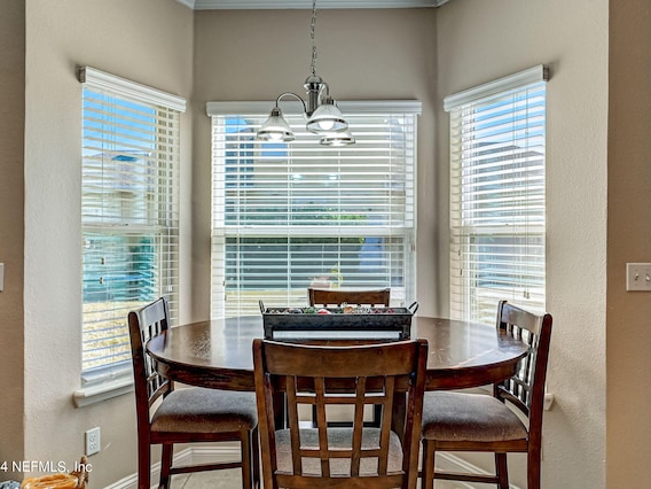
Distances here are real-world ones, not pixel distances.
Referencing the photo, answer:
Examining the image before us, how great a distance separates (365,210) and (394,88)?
717 millimetres

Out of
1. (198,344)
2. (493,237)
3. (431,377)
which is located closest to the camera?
(431,377)

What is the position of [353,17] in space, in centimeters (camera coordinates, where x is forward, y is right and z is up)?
(281, 16, 131)

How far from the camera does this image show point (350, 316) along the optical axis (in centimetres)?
176

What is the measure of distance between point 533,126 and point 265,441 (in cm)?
185

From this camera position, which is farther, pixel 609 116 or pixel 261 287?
pixel 261 287

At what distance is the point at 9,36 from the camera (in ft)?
6.53

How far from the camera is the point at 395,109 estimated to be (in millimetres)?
2770

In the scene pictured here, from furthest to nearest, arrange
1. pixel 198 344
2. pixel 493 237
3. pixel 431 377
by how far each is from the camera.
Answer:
pixel 493 237
pixel 198 344
pixel 431 377

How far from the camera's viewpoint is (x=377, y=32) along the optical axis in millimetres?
2806

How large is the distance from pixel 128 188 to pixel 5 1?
0.92 m

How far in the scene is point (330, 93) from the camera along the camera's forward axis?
9.27ft

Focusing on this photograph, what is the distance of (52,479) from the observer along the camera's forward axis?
179 cm

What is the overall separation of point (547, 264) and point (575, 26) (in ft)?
3.37

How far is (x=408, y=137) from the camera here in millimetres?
2835

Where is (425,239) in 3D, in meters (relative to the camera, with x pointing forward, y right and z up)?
(2.80, 0.58, 0.03)

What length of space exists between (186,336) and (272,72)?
1.62m

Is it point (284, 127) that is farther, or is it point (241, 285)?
point (241, 285)

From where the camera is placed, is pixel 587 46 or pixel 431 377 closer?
pixel 431 377

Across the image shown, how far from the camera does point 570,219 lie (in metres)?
2.08

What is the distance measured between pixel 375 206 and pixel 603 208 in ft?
4.04

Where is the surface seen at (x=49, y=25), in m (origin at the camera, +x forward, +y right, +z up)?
(2.09, -1.17, 0.93)

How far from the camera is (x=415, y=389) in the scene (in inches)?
52.0
